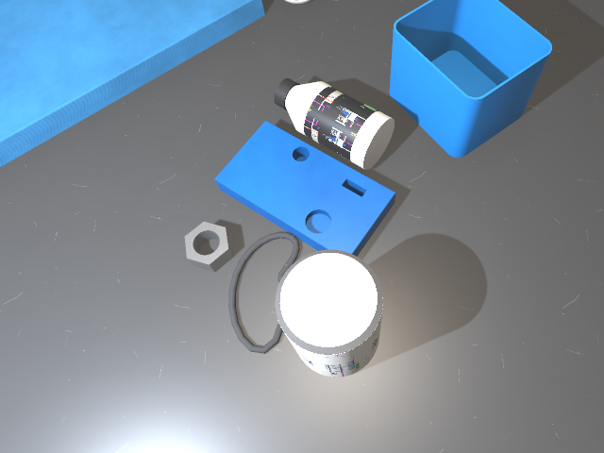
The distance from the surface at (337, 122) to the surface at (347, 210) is 3.3 in.
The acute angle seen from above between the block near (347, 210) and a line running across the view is 36°.
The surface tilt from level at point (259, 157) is 0°.
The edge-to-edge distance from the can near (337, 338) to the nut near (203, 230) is 3.4 in.
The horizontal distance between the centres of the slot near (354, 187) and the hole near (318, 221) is 1.9 in.
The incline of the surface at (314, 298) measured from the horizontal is 0°.
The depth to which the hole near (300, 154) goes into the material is 0.7 in.
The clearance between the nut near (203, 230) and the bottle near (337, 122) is 4.8 in.
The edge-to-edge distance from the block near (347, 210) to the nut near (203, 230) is 1.3 in.
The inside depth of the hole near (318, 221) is 0.3 in.
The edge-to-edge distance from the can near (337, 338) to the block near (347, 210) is 0.9 in.
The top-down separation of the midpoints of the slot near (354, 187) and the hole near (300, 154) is 2.6 in.
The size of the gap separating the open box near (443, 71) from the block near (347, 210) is 3.1 in.
